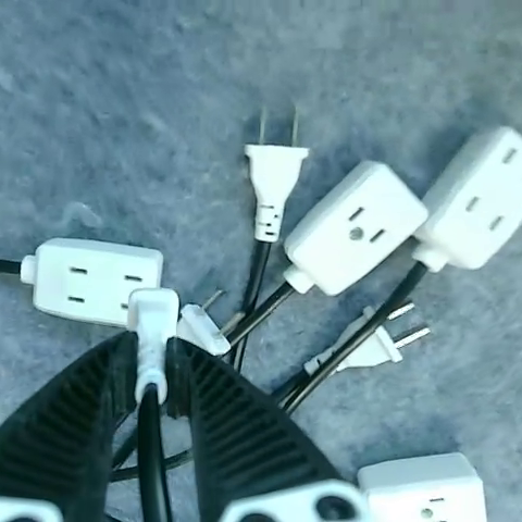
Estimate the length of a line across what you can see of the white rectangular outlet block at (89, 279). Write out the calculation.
True size ≈ 3.2 cm
Opposite edges: (84, 320), (95, 241)
Size in the image = √((95 − 84)² + (320 − 241)²) = 80 px
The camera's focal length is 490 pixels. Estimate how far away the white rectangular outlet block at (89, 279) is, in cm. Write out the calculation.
Depth = focal length × true size ÷ size in the image = 490 × 3.2 ÷ 80 = 19.6 cm
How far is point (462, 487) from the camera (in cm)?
21.1
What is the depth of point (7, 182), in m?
0.201
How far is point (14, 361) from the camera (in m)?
0.216
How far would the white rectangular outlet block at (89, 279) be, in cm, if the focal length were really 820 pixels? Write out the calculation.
Depth = focal length × true size ÷ size in the image = 820 × 3.2 ÷ 80 = 32.8 cm
